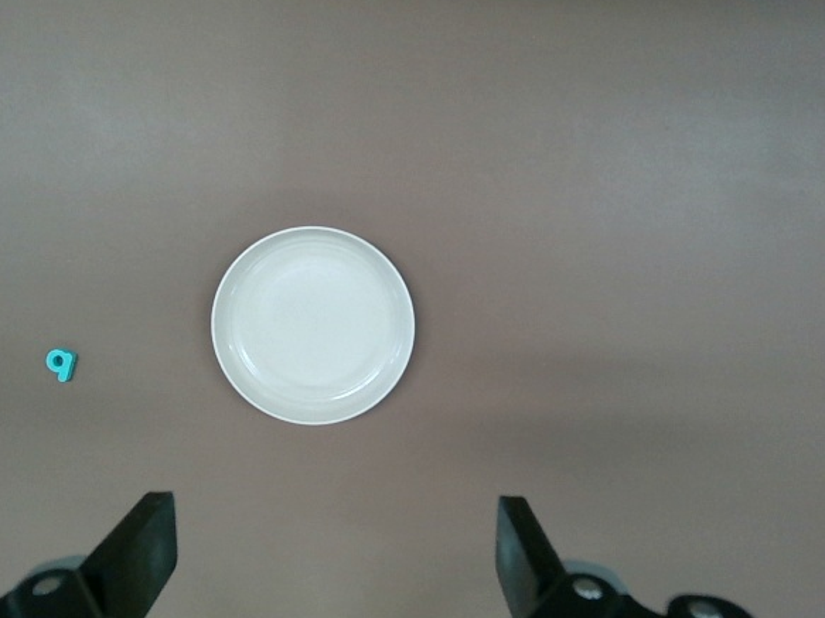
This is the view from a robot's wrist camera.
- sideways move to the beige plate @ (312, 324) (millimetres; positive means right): -51
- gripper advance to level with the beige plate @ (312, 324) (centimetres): 39.3
